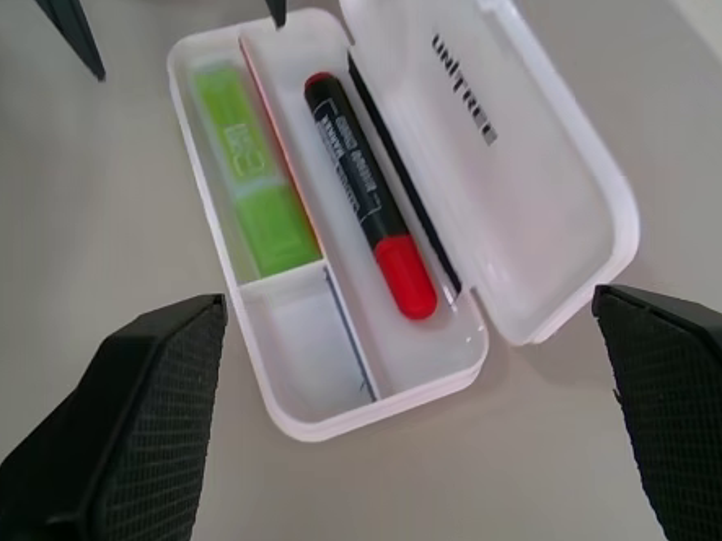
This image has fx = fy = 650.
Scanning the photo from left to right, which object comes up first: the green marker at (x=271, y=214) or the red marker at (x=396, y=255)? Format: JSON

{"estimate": "the green marker"}

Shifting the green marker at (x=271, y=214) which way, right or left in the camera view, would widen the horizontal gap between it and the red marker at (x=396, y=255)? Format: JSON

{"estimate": "left"}

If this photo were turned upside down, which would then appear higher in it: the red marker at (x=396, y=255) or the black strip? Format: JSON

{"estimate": "the red marker"}

